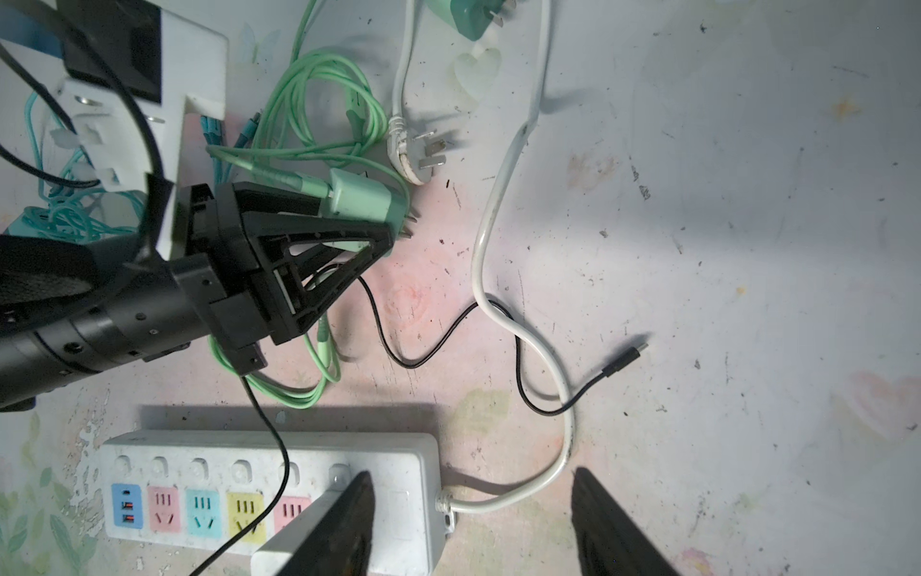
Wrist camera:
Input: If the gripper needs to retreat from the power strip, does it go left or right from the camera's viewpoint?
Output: Right.
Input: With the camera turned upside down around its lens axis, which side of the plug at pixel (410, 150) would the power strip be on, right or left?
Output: Right.
